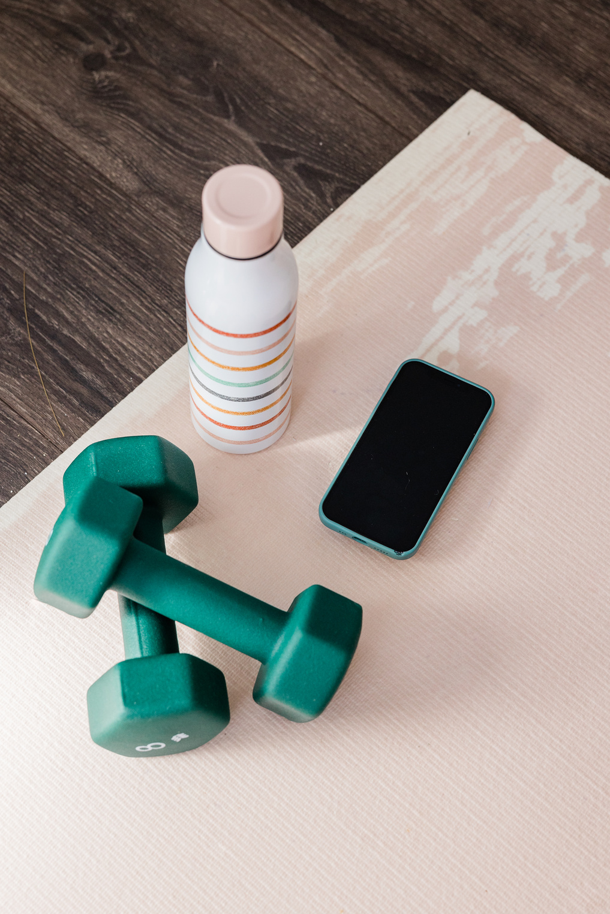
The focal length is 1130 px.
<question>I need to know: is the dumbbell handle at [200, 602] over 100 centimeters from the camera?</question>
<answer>No.</answer>
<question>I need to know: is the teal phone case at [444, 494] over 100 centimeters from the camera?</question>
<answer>No.</answer>
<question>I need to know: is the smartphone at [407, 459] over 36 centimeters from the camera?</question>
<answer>Yes.</answer>
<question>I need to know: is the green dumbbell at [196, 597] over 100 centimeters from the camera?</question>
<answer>No.</answer>
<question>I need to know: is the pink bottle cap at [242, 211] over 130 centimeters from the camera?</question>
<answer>No.</answer>
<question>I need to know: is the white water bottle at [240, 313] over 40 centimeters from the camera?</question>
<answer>Yes.</answer>
